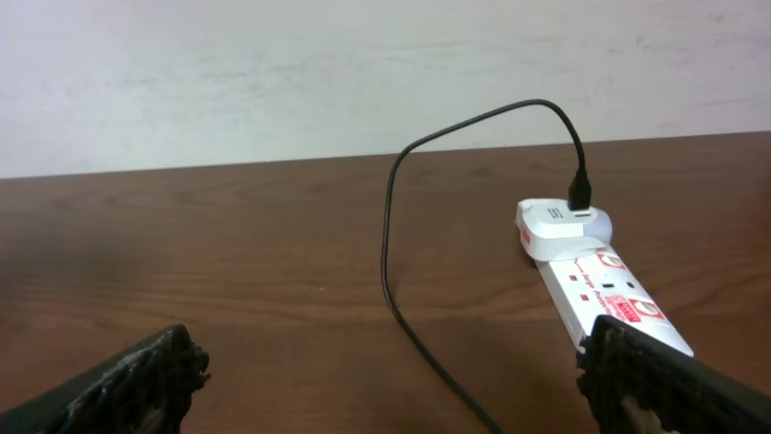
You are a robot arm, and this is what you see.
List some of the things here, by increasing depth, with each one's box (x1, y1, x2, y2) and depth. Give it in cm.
- white power strip: [536, 247, 694, 357]; 29.6 cm
- white plug adapter: [517, 199, 612, 262]; 31.9 cm
- black USB cable: [381, 99, 592, 433]; 32.5 cm

